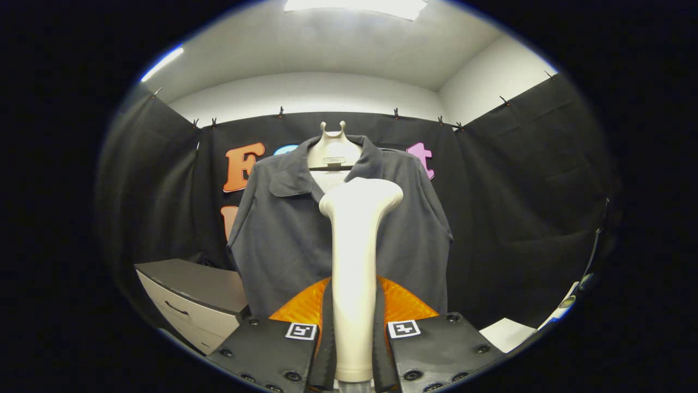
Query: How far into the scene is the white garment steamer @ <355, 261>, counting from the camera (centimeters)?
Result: around 11.6cm
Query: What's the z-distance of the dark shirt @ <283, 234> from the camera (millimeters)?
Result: around 324mm
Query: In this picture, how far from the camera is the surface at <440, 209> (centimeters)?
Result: around 32.7cm
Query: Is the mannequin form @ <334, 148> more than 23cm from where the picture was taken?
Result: yes
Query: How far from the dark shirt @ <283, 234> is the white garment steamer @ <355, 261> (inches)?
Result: around 9.8in
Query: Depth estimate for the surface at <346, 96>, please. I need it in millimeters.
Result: around 1529mm
